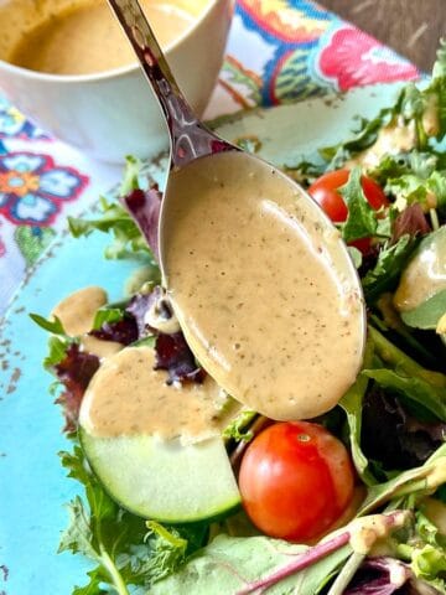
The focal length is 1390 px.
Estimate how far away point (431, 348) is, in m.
0.360
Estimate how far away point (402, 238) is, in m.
0.347
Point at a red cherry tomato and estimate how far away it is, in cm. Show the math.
Pixel: (295, 480)
Edge pixels: (283, 538), (307, 422)
Size in pixels = √((307 - 283)² + (538 - 422)²) = 118 px
Real size ≈ 2.9 cm
Distance = focal length × real size / size in pixels = 1390 × 2.9 / 118 = 34.2 cm
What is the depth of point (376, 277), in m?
0.353
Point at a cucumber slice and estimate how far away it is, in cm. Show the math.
Pixel: (165, 476)
Edge pixels: (87, 456), (239, 495)
Size in pixels = √((239 - 87)² + (495 - 456)²) = 157 px
Real size ≈ 3.9 cm
Distance = focal length × real size / size in pixels = 1390 × 3.9 / 157 = 34.5 cm
